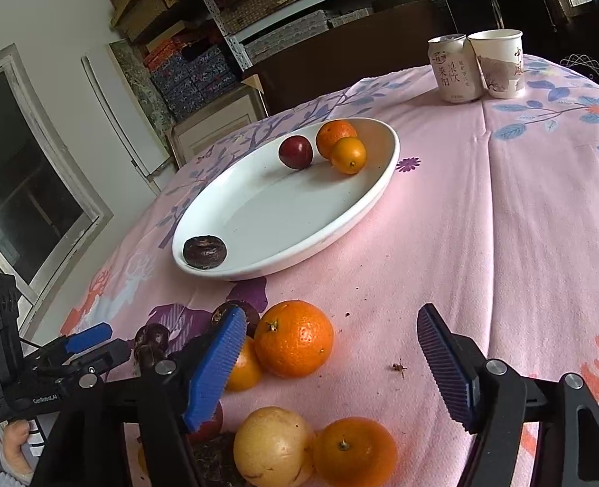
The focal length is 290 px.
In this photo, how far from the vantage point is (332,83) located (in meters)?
1.072

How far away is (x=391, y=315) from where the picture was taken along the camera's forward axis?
16.0 centimetres

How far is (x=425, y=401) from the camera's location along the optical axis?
11.4 cm

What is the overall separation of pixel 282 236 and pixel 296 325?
12.4cm

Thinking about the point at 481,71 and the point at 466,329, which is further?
the point at 481,71

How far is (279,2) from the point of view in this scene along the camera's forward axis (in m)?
0.882

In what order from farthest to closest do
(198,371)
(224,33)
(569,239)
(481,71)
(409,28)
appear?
(224,33), (409,28), (481,71), (569,239), (198,371)

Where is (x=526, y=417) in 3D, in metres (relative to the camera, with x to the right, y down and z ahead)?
(0.061, 0.050, 0.052)

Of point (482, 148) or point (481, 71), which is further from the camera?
point (481, 71)

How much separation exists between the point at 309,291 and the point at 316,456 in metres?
0.123

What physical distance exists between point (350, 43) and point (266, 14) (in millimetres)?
381

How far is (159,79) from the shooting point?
1.356 m

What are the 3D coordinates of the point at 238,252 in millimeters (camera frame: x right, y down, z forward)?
(-59, 8, 274)

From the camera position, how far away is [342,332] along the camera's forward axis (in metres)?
0.169

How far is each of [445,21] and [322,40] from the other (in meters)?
0.494

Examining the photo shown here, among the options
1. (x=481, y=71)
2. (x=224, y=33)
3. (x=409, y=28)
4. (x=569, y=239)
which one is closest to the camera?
(x=569, y=239)

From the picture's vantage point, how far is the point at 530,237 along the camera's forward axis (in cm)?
13.7

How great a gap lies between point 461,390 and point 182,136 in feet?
5.325

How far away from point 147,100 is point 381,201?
5.475 feet

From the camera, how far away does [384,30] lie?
85.3 cm

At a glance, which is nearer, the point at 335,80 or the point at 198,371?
the point at 198,371

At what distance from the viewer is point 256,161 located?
1.278 ft

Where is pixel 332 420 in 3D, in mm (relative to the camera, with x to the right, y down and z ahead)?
(15, 91, 130)
